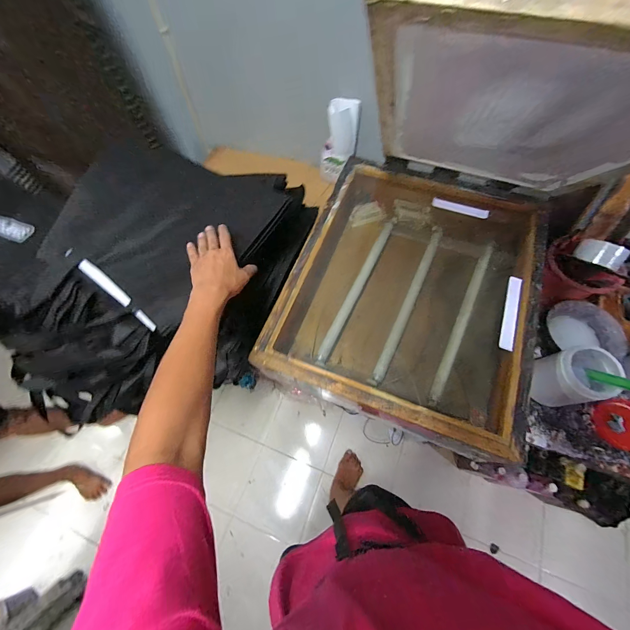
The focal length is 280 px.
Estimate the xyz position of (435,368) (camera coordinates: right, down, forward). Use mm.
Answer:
(261, 116, 618)

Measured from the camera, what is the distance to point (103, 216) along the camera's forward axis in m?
0.628

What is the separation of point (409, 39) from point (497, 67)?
0.331ft

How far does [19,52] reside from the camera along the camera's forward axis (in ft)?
2.183

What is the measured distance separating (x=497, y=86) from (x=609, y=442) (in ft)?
2.266

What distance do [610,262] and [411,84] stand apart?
1.881 feet

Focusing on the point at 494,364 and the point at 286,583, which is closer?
the point at 286,583

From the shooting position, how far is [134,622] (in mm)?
171

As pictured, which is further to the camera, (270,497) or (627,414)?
(270,497)

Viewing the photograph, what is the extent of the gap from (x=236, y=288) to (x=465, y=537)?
4.528 ft

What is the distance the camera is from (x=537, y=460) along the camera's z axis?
1.042 meters

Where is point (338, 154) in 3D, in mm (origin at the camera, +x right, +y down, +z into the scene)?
(68, -469, 834)

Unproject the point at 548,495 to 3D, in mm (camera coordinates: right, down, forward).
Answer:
(835, 643, 1017)

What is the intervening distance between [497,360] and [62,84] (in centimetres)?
129.4

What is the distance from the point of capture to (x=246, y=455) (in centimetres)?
129.1

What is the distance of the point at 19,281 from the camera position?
124.6 cm

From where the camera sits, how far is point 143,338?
51.0cm

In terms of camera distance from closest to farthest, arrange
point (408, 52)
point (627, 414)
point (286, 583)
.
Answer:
point (408, 52)
point (286, 583)
point (627, 414)

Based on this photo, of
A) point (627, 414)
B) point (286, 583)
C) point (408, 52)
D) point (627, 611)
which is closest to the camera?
point (408, 52)

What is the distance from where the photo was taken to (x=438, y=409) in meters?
0.576

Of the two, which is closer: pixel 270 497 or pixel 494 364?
pixel 494 364

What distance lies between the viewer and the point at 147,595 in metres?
0.183

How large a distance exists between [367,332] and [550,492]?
0.979 meters
